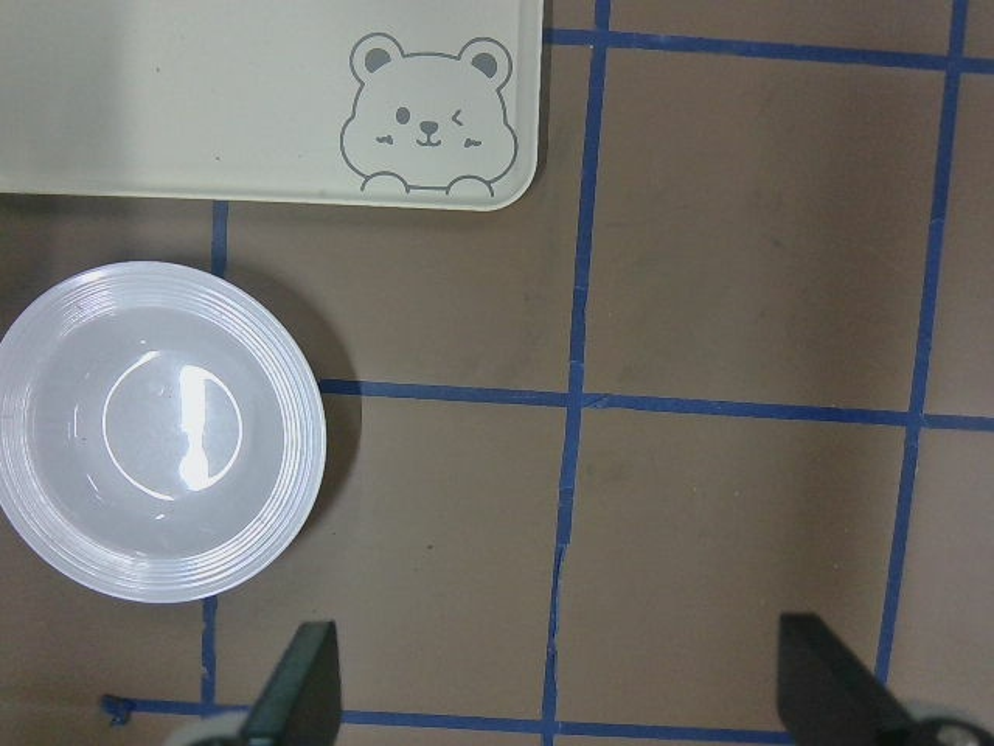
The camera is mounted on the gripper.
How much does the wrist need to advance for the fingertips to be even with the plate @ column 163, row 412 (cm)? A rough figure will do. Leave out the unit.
33
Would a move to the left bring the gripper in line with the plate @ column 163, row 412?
yep
